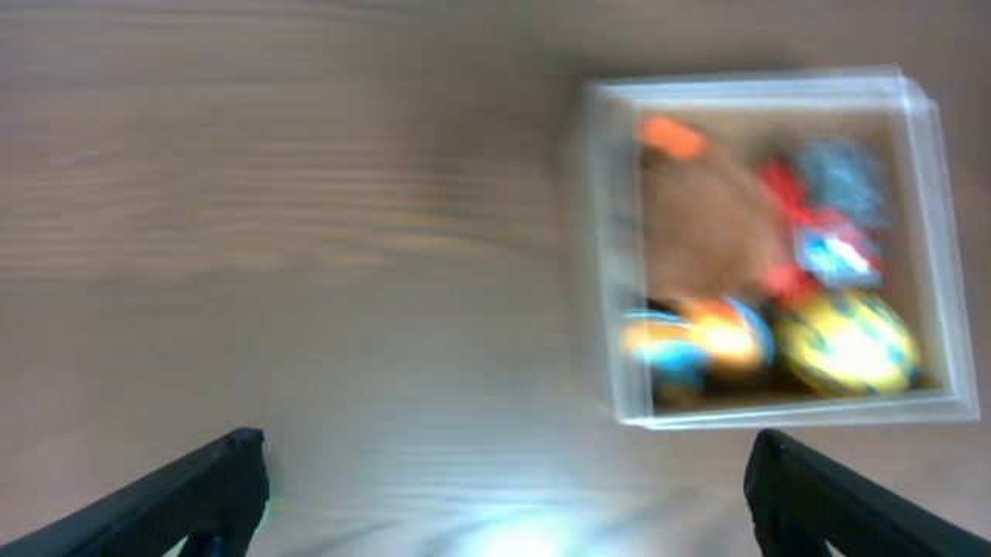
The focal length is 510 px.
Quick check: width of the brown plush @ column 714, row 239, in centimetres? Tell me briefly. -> Just about 7.6 centimetres.
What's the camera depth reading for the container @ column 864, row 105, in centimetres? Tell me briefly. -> The camera is 29.6 centimetres from the container @ column 864, row 105.
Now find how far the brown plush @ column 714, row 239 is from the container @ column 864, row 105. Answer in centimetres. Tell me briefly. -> Around 12.2 centimetres, point to point.
